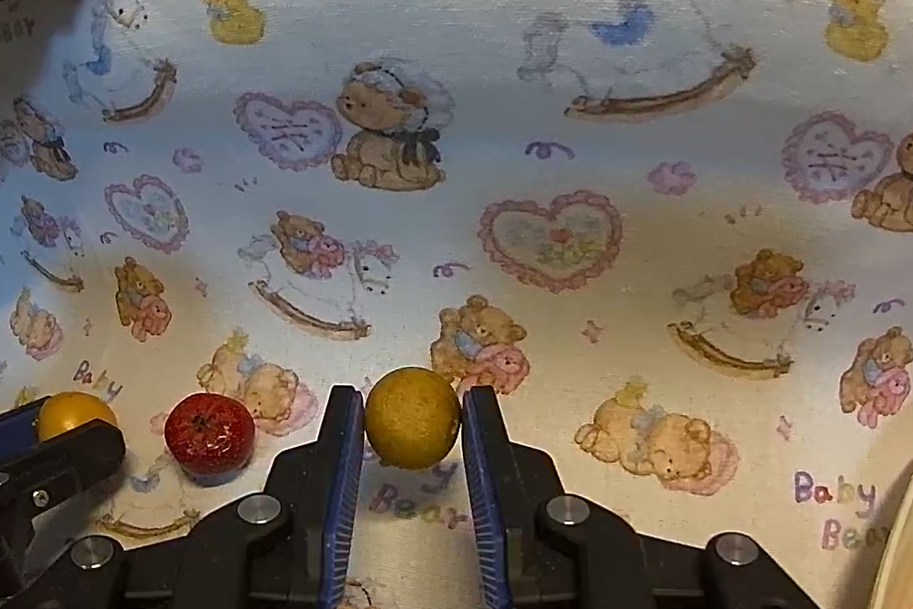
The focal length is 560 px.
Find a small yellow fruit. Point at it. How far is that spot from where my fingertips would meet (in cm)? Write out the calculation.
Where the fingertips would meet: pixel (417, 412), depth ≈ 12.9 cm
Small yellow fruit: pixel (414, 415), depth ≈ 11.6 cm
Ahead = object depth - fingertip depth = 11.6 - 12.9 = -1.3 cm
Right of the fingertips ≈ -0.1 cm
Down from the fingertips ≈ -0.3 cm
Total distance = √(ahead² + right² + down²) = √((-1.3)² + (-0.1)² + (-0.3)²) = 1.3 cm
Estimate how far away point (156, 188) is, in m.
0.166
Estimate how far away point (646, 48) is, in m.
0.096
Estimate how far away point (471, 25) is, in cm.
10.3
